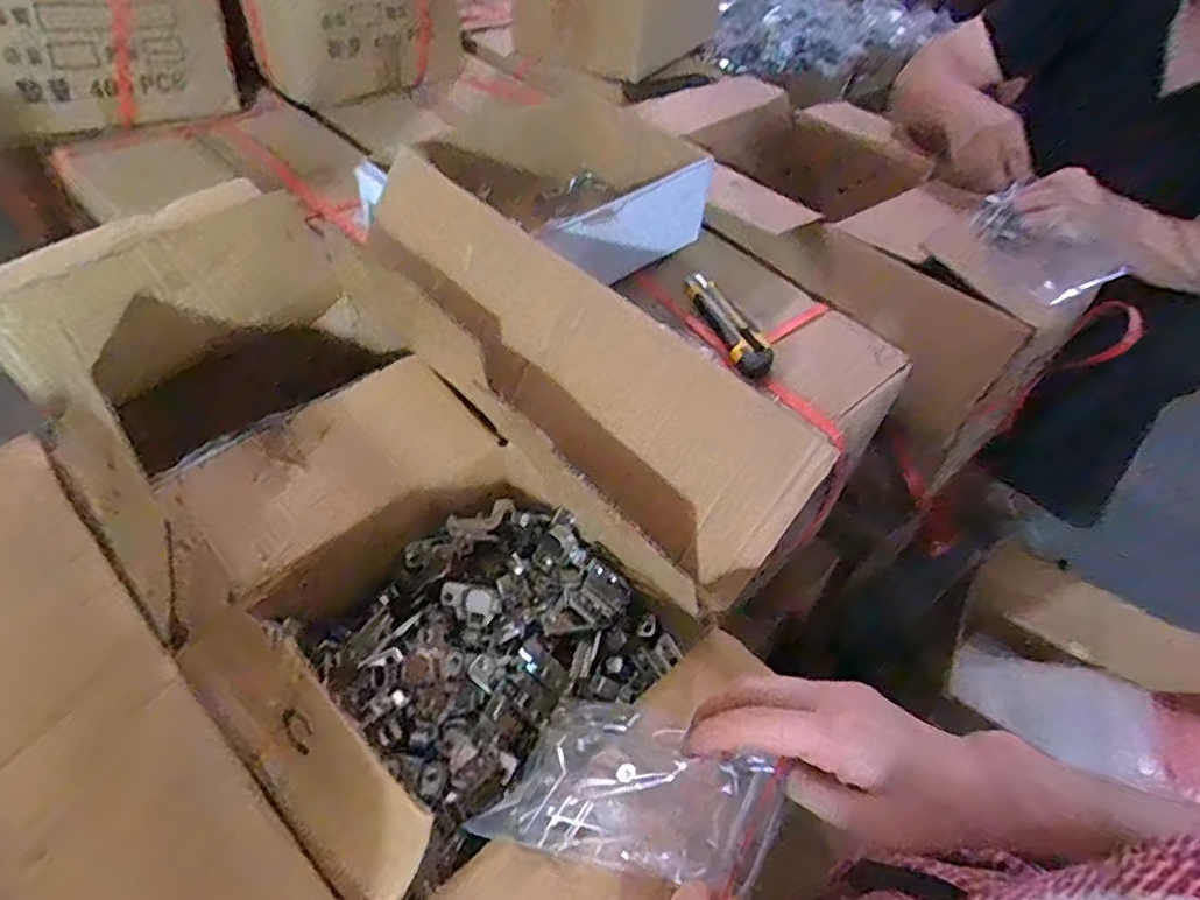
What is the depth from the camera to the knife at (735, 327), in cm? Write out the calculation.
Edge pixels: (690, 274), (766, 376)
True span parallel to the image plane ≈ 12.8 cm
Span in pixels = sqrt((766 - 690)^2 + (376 - 274)^2) = 127 px
Focal length ≈ 700 px
Distance from the camera = focal length * true span / span in pixels = 700 * 12.8 / 127 = 70.6 cm
